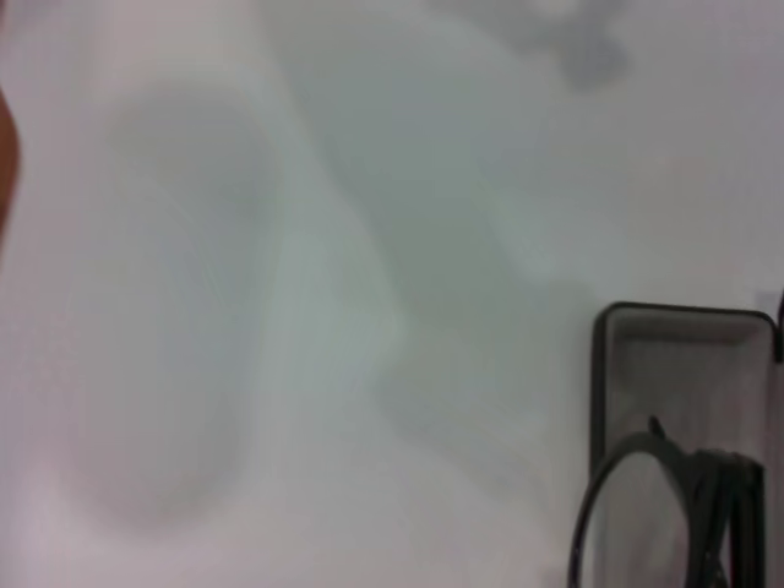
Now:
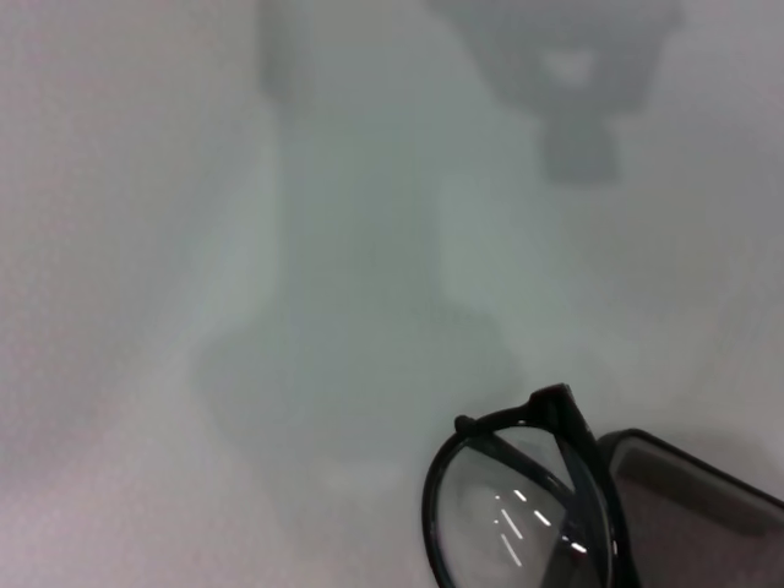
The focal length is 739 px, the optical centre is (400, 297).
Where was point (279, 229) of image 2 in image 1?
[307, 253]
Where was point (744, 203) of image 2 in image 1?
[656, 76]
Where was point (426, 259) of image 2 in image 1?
[420, 229]
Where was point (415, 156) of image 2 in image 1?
[382, 156]
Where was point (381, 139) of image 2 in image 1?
[352, 155]
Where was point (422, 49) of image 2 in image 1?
[355, 73]
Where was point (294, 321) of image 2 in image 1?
[343, 313]
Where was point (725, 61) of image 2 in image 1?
out of view
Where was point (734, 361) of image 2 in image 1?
[691, 205]
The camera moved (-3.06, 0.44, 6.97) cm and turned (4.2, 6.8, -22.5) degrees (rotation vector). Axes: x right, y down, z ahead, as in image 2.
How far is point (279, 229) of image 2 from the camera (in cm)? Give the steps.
In image 1: (307, 253)
Lens distortion: small
With the camera's turn undone = (307, 253) rotated by (-4.2, -6.8, 22.5) degrees = (233, 256)
Parallax in x = 233 - 279 = -46 px
Pixels from centre = 233 - 400 = -167 px
Depth = (focal length * move right - pixels from centre * move ahead) / parallax = (739 * (-3.06) - (-167) * 6.97) / (-46) = (-2261.34 - (-1163.99)) / (-46) = -1097.35 / (-46) = 23.9 cm
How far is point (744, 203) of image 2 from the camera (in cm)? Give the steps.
In image 1: (656, 76)
Lens distortion: small
With the camera's turn undone = (656, 76) rotated by (-4.2, -6.8, 22.5) degrees = (611, 231)
Parallax in x = 611 - 744 = -133 px
Pixels from centre = 611 - 400 = 211 px
Depth = (focal length * move right - pixels from centre * move ahead) / parallax = (739 * (-3.06) - 211 * 6.97) / (-133) = (-2261.34 - 1470.67) / (-133) = -3732.01 / (-133) = 28.1 cm
